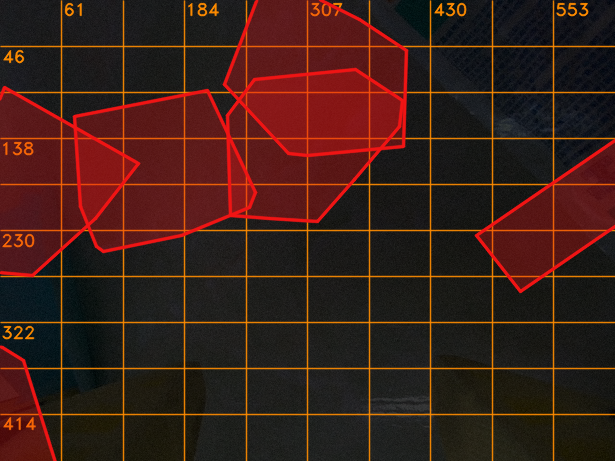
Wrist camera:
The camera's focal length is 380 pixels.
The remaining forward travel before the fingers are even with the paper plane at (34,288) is 146 mm.
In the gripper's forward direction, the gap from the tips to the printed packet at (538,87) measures 22 mm.
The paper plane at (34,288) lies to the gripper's left.
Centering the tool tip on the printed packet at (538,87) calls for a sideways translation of 51 mm to the right.
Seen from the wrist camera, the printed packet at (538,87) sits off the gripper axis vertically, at 66 mm up.
